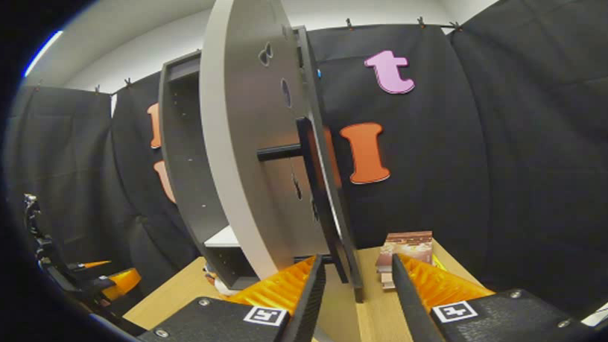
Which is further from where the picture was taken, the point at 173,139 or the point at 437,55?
the point at 437,55

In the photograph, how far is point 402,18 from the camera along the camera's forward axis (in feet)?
4.405

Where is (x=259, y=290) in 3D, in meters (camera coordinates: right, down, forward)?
(-0.023, 0.062, 0.096)

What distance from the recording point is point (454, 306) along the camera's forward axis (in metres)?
0.059

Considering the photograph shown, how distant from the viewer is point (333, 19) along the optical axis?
123.8 centimetres

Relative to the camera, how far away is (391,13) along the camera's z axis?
1.327m

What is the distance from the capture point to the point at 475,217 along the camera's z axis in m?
0.794

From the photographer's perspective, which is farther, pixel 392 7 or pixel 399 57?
pixel 392 7

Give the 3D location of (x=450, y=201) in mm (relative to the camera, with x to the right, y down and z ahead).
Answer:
(586, 147, 823)

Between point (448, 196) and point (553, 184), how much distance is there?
0.446 metres

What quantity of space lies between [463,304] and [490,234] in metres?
1.093

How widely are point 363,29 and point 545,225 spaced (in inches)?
47.77

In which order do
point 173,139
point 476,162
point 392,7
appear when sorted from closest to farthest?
1. point 173,139
2. point 476,162
3. point 392,7

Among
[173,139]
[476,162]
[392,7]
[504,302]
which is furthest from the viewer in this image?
[392,7]

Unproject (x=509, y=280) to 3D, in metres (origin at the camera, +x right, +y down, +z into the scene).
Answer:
(0.906, 0.603, 0.674)

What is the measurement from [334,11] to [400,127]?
43.59 inches

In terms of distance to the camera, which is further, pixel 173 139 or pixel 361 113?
pixel 361 113

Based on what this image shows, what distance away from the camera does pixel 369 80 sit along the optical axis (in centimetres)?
86.5

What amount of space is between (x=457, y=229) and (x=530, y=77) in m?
0.768

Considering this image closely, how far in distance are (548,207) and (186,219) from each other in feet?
3.898

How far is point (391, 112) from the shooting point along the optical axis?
85.6 cm

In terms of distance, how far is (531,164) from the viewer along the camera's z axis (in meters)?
0.564

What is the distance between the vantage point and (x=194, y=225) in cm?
60.3
